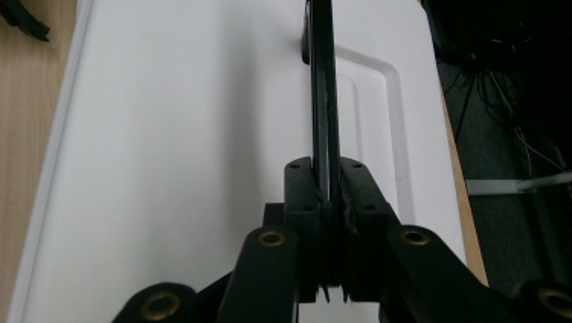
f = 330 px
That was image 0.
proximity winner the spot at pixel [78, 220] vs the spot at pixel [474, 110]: The spot at pixel [78, 220].
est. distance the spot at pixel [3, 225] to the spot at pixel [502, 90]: 188 cm.
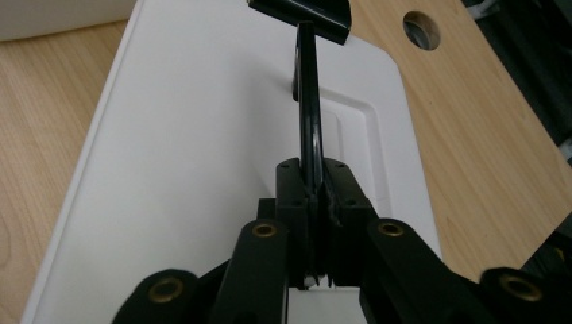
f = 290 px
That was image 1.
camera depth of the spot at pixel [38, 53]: 20 cm.
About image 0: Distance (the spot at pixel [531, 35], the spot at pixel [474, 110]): 47 cm.
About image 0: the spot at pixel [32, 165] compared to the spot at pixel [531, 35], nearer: The spot at pixel [32, 165].
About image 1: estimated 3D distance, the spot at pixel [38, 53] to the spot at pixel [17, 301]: 16 cm.
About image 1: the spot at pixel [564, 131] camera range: 131 cm.
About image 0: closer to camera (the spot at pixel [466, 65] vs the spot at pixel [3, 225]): The spot at pixel [3, 225].
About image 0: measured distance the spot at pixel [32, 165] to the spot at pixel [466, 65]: 164 cm.
